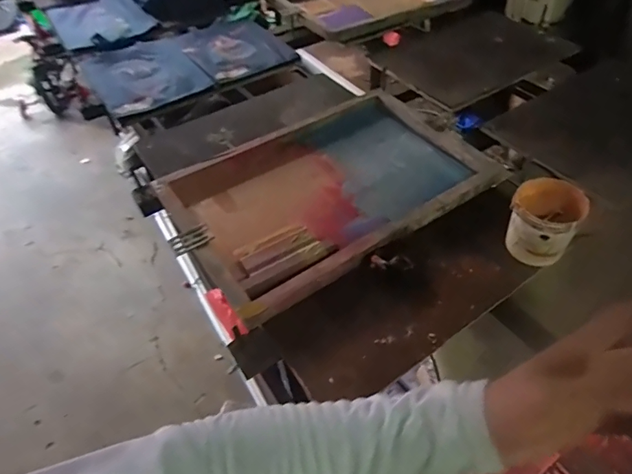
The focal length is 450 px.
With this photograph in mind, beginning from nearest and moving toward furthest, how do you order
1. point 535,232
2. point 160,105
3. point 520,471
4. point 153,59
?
1. point 520,471
2. point 535,232
3. point 160,105
4. point 153,59

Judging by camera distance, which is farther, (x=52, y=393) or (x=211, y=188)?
(x=52, y=393)

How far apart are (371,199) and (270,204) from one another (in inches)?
8.91

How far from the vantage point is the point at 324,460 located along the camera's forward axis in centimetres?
33.1

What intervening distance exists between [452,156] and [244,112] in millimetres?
597

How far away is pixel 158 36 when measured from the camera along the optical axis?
1708 mm

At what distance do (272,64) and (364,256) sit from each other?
0.902 metres

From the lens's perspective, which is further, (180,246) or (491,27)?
(491,27)

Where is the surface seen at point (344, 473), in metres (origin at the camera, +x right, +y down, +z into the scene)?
(0.021, 0.175, 0.330)

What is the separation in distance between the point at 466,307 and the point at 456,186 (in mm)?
304

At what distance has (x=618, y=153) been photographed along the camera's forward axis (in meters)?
1.106

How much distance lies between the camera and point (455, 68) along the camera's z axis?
1.735m

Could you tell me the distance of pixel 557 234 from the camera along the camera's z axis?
30.58 inches

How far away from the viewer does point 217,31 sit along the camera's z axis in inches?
74.68

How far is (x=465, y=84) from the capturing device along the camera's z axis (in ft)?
5.535

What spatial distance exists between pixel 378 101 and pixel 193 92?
1.913 feet

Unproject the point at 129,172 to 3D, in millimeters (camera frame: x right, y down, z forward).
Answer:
(-990, -344, 2464)

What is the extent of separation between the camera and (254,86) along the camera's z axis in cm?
160.4

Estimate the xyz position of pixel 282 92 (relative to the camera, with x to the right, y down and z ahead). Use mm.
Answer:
(-101, -438, 1369)

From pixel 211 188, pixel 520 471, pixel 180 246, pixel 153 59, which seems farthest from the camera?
pixel 153 59

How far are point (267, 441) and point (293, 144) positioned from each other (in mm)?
886

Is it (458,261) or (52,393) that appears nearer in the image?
(458,261)

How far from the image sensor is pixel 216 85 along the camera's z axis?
1.454 meters
